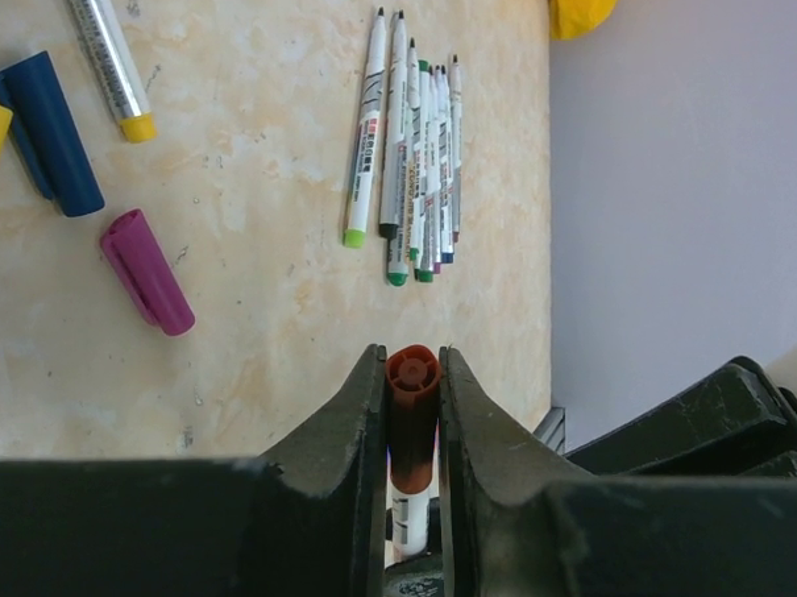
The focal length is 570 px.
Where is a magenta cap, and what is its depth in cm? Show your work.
Pixel: (131, 247)
Edges: (116, 219), (176, 335)
Size in the image = √((176 − 116)² + (335 − 219)²) = 131 px
Physical size ≈ 4.1 cm
Distance from the camera = focal length × physical size ÷ size in the image = 570 × 4.1 ÷ 131 = 17.8 cm
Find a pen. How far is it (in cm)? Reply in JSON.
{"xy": [131, 100], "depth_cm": 16.7}
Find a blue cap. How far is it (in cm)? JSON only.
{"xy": [25, 82], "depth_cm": 14.1}
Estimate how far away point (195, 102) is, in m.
0.201
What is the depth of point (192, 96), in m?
0.200
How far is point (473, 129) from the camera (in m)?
0.463
